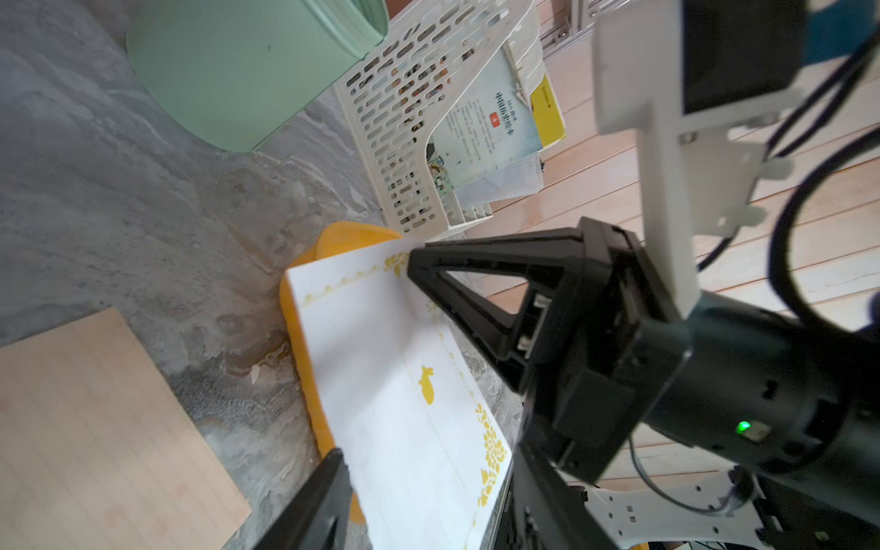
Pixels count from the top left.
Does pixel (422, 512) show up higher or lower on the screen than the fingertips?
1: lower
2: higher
1
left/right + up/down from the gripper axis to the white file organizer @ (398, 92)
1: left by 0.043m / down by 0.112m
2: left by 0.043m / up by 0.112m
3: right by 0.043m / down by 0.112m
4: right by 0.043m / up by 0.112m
2
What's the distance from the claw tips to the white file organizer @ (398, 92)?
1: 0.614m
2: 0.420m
2
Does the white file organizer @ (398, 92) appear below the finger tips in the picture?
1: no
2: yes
1
